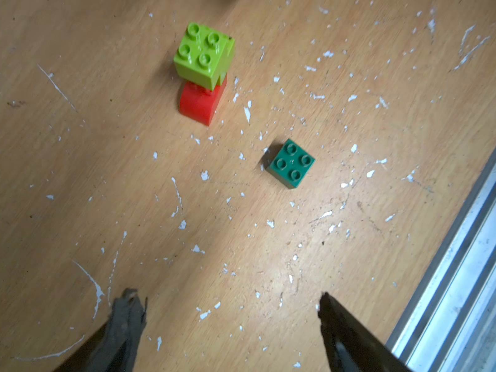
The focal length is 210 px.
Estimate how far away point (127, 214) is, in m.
0.20
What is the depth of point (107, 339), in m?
0.07
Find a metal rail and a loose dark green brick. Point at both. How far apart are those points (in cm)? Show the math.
Metal rail: pixel (469, 257), depth ~ 21.0 cm
Loose dark green brick: pixel (290, 162), depth ~ 19.2 cm
Offset in the image plane ~ 20.6 cm
Depth offset = 21.0 - 19.2 = 1.8 cm
Distance = sqrt(offset in the image plane**2 + depth offset**2) = sqrt(20.6**2 + 1.8**2) = 20.7 cm
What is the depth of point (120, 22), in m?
0.21
